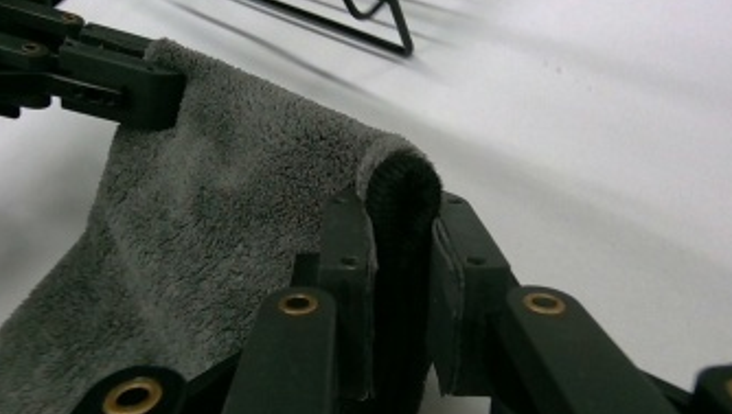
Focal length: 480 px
I'd like the distance from the camera to the towel near (207, 207). (Unit: cm) No need to be exact.
=> Its depth is about 17 cm.
Find the depth of the spot at pixel (658, 145). (Unit: cm) No need to be exact.
=> I'd say 16 cm.
what is distance of the spot at pixel (509, 193) to the camera
(Unit: cm) No need to be exact.
=> 17 cm, roughly.
Estimate the camera's range to the spot at pixel (724, 152). (Unit: cm) No need to be exact.
=> That's 15 cm.
Depth of the spot at pixel (647, 242) from the viewer? (Unit: cm) No need to be exact.
=> Maybe 14 cm.
So how far away from us is the spot at pixel (176, 3) in this picture? (Unit: cm) No need to be exact.
=> The camera is 31 cm from the spot at pixel (176, 3).
Would you say the spot at pixel (584, 60) lies more than 27 cm from where the camera is?
=> No.
In this picture, how far from the camera is the spot at pixel (700, 231)? (Unit: cm) No need to be exact.
=> Close to 14 cm.
